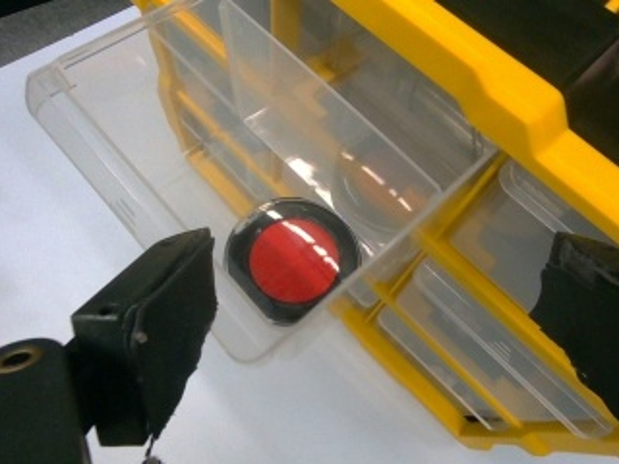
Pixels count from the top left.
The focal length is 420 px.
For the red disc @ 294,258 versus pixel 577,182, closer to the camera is pixel 577,182.
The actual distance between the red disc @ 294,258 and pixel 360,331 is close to 212 mm.
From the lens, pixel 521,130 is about 118 mm away.
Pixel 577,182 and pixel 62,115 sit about 155 mm from each other.
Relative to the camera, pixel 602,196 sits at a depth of 116 mm.
